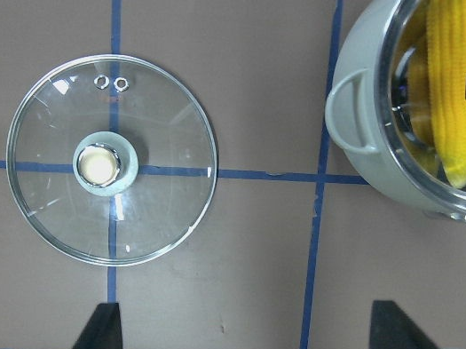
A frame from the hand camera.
How big is the gap between the gripper tips and the corn located at column 457, row 22? Answer in cm.
Distance is 34.3 cm.
How close are the fingertips to the pot located at column 368, row 120, distance-wise? Answer in cm.
The gap is 24.8 cm.
Operator check: the lid located at column 112, row 159 left or right of TCP?
My answer: left.
Along the gripper's pointing direction, would the lid located at column 112, row 159 lie beyond a 10 cm advance? True or false?
true
